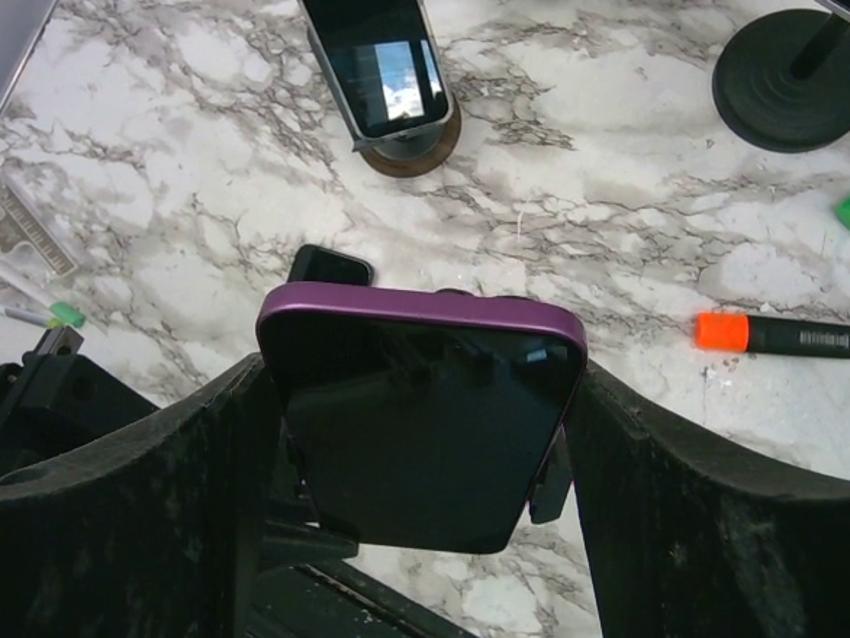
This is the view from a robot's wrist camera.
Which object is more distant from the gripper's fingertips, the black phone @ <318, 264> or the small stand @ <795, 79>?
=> The small stand
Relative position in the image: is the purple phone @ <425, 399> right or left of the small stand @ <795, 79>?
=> Left
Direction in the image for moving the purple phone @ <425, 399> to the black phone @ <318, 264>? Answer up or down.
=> Up
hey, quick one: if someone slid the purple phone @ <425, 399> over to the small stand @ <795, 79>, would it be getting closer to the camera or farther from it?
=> Farther
